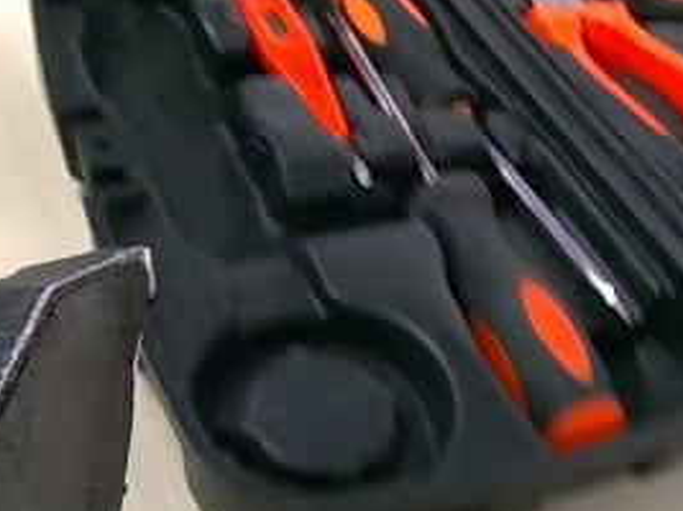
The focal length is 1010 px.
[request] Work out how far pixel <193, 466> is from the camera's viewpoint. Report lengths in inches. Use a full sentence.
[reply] Relative to the camera, pixel <193, 466> sits at a depth of 8.5 inches.
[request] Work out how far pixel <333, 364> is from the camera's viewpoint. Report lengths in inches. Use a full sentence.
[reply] Relative to the camera, pixel <333, 364> sits at a depth of 9.4 inches.
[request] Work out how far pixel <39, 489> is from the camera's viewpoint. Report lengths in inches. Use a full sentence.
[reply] Relative to the camera, pixel <39, 489> sits at a depth of 2.8 inches.
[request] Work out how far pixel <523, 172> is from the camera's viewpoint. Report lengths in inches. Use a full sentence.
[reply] Relative to the camera, pixel <523, 172> sits at a depth of 11.9 inches.
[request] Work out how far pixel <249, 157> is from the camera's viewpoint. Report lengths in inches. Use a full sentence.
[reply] Relative to the camera, pixel <249, 157> sits at a depth of 11.6 inches.
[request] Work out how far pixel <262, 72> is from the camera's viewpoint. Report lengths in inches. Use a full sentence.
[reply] Relative to the camera, pixel <262, 72> sits at a depth of 13.1 inches.
